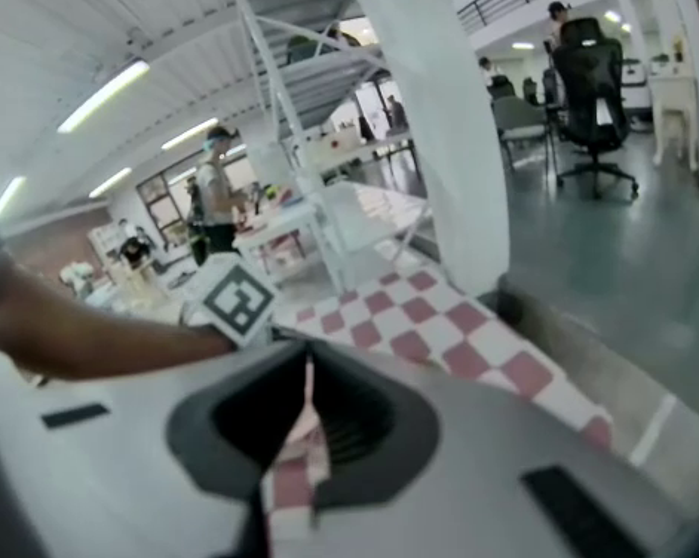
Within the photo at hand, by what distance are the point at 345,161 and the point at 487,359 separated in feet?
2.62

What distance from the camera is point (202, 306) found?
0.568ft

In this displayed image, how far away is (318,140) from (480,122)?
639mm

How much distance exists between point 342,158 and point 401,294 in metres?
0.58

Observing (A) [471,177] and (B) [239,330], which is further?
(A) [471,177]

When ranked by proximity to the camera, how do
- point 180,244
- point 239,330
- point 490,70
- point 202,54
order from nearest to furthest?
point 239,330, point 202,54, point 490,70, point 180,244

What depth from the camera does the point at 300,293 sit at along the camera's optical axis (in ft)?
6.66

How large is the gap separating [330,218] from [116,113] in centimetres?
360.6

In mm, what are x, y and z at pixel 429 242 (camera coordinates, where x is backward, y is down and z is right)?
(-1493, -234, 549)

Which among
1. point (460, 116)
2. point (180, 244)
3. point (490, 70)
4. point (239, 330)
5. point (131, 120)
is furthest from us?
point (180, 244)

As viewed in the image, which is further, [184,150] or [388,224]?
[184,150]

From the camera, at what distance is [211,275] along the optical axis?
18.8 cm

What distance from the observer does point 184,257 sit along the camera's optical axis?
13.904ft

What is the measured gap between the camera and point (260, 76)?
3.754ft

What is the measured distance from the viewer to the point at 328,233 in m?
1.36

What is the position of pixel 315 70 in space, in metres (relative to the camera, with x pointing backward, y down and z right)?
(-0.694, -0.893, -0.116)

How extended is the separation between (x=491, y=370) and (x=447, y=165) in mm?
672

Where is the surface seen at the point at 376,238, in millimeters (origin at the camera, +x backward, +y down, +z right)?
(-1064, -193, 131)

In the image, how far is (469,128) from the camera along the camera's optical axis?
64.8 cm

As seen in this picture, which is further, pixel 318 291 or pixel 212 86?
pixel 212 86

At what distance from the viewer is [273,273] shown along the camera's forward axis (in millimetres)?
2543

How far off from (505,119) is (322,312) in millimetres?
2221

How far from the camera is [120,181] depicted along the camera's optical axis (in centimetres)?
310.5
